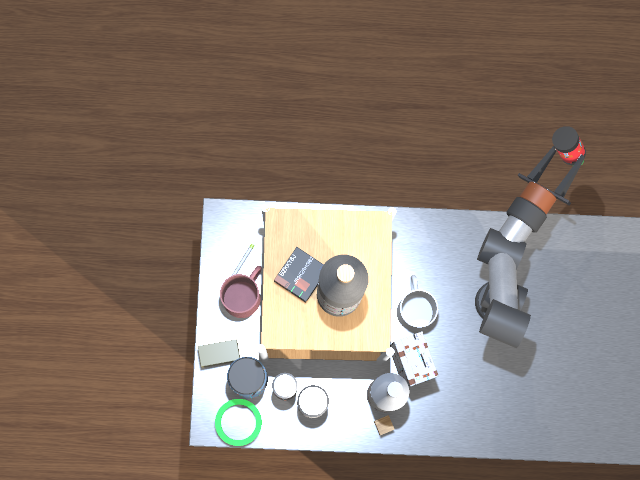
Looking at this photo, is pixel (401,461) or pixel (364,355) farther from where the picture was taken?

pixel (401,461)

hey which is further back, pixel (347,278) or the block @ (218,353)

block @ (218,353)

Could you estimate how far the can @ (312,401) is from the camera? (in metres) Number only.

2.6

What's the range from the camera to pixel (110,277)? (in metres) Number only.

3.5

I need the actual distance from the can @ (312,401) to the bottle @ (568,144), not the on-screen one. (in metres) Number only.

0.7

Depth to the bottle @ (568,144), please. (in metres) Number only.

2.5

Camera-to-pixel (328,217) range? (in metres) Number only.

2.5

